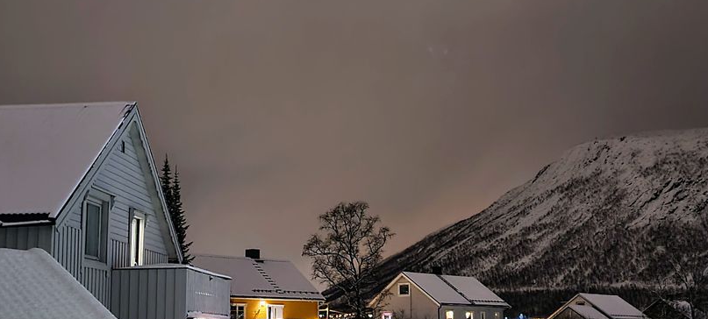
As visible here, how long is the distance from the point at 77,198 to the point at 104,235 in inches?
63.9

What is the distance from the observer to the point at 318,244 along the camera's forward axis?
53429 millimetres

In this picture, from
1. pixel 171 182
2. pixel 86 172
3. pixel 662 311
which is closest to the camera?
pixel 86 172

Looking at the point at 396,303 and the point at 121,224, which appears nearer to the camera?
the point at 121,224

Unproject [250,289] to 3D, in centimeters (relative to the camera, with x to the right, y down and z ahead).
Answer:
(-681, 856, 5392)

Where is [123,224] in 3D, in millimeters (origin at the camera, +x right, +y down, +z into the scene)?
(-5562, 1572, 19677)

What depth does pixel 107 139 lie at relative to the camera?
18.5m

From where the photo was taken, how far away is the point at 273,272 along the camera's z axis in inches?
2297

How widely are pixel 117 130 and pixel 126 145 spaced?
1.34 metres

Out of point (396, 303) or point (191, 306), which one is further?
point (396, 303)

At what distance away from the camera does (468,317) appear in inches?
2932

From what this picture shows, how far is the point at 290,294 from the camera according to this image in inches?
2194

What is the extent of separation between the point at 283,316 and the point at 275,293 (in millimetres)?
1906

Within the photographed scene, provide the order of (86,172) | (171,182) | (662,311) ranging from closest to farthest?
(86,172)
(662,311)
(171,182)

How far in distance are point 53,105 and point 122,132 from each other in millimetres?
2204

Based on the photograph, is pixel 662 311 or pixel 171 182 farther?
pixel 171 182

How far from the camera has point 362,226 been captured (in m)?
53.1

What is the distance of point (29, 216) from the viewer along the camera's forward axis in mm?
16146

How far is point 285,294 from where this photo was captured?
55227 millimetres

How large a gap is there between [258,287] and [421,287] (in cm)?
2167

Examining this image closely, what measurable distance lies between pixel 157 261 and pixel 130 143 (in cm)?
352

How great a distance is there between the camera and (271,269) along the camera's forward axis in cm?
5888

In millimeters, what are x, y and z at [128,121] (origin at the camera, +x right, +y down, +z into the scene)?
(-5461, -924, 19894)
